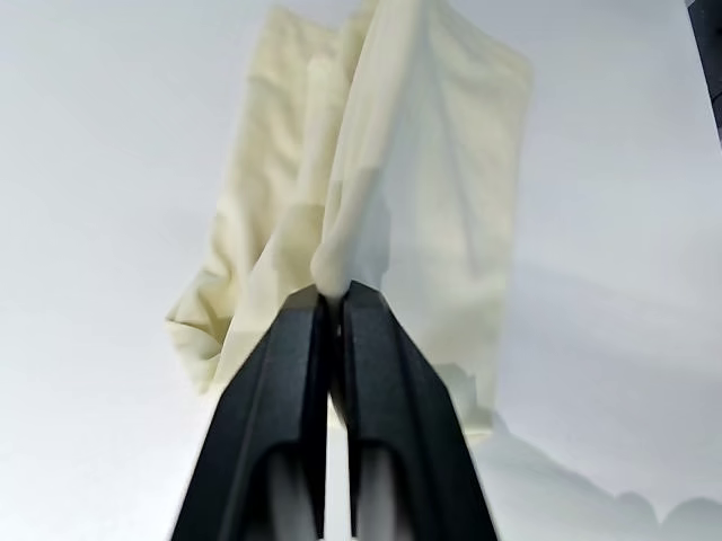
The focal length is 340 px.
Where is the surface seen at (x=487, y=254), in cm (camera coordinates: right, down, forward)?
(7.3, -1.9, 19.6)

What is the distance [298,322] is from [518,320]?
16.6cm

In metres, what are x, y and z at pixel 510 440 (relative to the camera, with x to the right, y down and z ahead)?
(0.079, 0.081, 0.180)

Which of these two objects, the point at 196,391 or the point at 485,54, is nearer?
the point at 196,391

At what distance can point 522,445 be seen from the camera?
0.181m

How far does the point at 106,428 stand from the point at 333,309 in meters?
0.136

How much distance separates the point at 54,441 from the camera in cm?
14.3

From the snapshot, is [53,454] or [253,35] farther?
[253,35]

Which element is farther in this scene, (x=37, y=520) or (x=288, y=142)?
(x=288, y=142)

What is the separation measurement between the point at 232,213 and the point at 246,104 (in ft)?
0.248

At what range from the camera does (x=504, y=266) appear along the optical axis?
0.199 meters

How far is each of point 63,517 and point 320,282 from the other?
0.508ft

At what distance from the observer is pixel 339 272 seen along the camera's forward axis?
8.5 cm

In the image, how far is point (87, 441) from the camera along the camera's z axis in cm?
14.6

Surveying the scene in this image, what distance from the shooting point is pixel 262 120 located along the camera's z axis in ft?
0.667

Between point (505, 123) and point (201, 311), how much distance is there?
22.2 centimetres

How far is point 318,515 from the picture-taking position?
68 millimetres

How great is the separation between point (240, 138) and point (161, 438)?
0.532 ft

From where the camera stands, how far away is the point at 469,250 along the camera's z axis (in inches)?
7.54

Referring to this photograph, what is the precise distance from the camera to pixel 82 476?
5.58 inches

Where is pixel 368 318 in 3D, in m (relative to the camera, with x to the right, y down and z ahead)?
(0.002, 0.007, 0.072)
